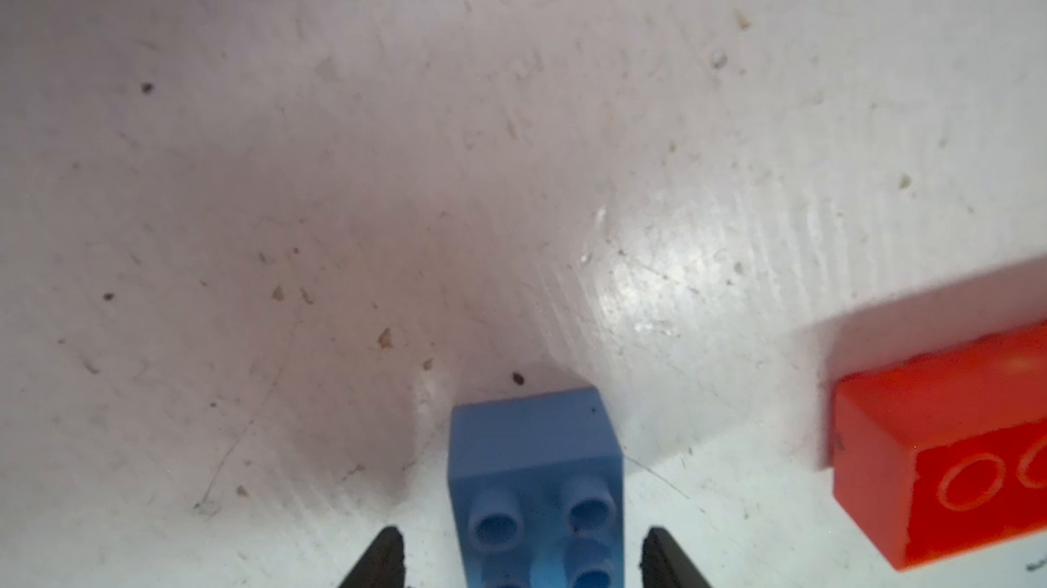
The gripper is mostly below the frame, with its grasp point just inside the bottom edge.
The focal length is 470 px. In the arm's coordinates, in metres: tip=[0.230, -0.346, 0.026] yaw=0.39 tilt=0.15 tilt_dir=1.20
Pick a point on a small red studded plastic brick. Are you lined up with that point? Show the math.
Small red studded plastic brick: pixel (1020, 431)
Spot straight below the gripper: (519, 563)
Error right in the picture ≈ 0.095 m
Error up in the picture ≈ 0.026 m
Picture right, in the arm's axes = (cos(yaw), sin(yaw)) = (cos(0.39), sin(0.39)) = (0.925, 0.380)
Picture up, in the arm's axes = (-sin(yaw), cos(yaw)) = (-0.380, 0.925)
Move = error right × picture right + error up × picture up = 0.095 × (0.925, 0.380) + 0.026 × (-0.380, 0.925) = (0.078, 0.060) m
Goal = tip + move = (0.230, -0.346) + (0.078, 0.060) = (0.308, -0.286) m
Length of the move = √(0.078² + 0.060²) = 0.098 m
Lined up (within 0.02 m)? 0.098 ≥ 0.02, so no
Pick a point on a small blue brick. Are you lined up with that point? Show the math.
Small blue brick: pixel (535, 454)
Spot straight below the gripper: (519, 563)
Error right in the picture ≈ 0.003 m
Error up in the picture ≈ 0.026 m
Picture right, in the arm's axes = (cos(yaw), sin(yaw)) = (cos(0.39), sin(0.39)) = (0.925, 0.380)
Picture up, in the arm's axes = (-sin(yaw), cos(yaw)) = (-0.380, 0.925)
Move = error right × picture right + error up × picture up = 0.003 × (0.925, 0.380) + 0.026 × (-0.380, 0.925) = (-0.007, 0.025) m
Goal = tip + move = (0.230, -0.346) + (-0.007, 0.025) = (0.223, -0.321) m
Length of the move = √((-0.007)² + 0.025²) = 0.026 m
Lined up (within 0.02 m)? 0.026 ≥ 0.02, so no
